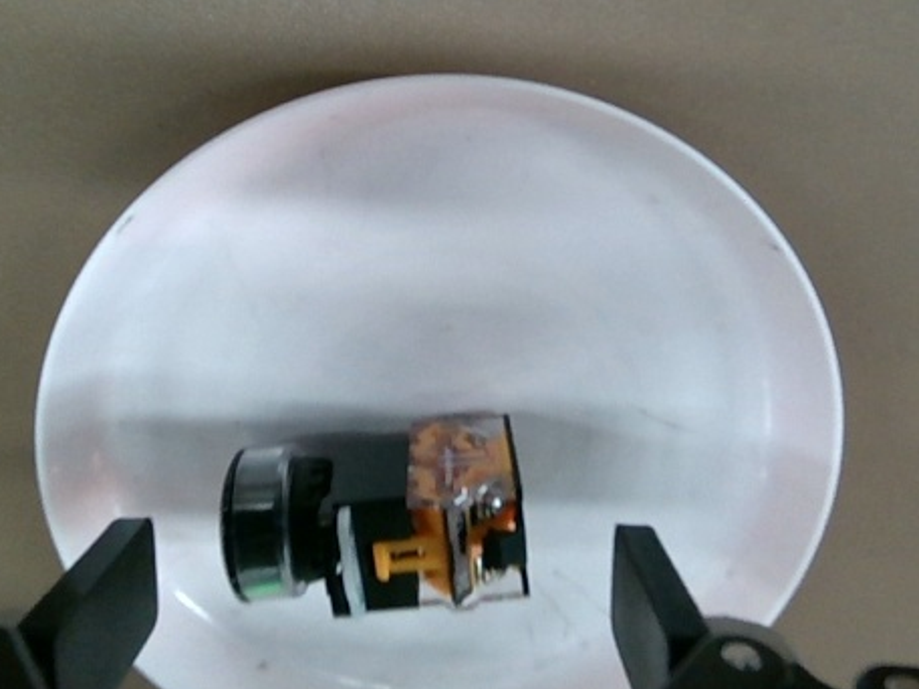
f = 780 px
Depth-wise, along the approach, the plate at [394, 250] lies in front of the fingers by 23 millimeters.
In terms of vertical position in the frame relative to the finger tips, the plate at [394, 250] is further up.
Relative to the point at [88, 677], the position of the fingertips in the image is higher.
